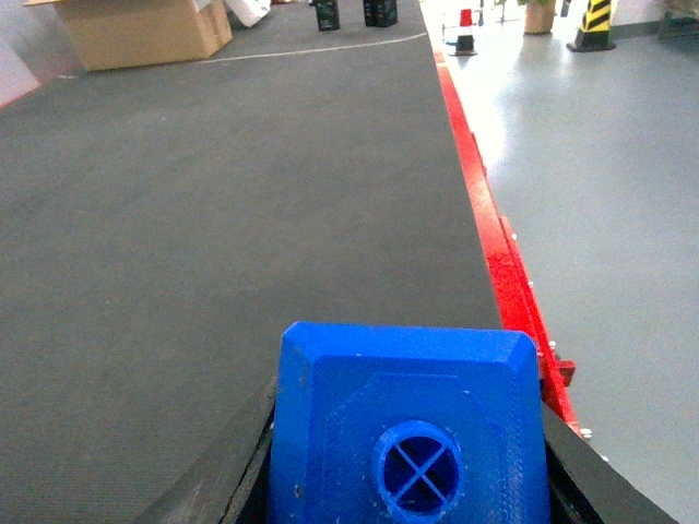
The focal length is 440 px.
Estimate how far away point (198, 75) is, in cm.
127.5
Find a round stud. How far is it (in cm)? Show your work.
Pixel: (412, 431)
Opposite edges: (371, 472), (462, 472)
Apparent size = 462 - 371 = 91 px
Real size ~ 1.3 cm
Depth = focal length * real size / apparent size = 440 * 1.3 / 91 = 6.3 cm
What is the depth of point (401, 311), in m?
0.450
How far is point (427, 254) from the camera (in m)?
0.517
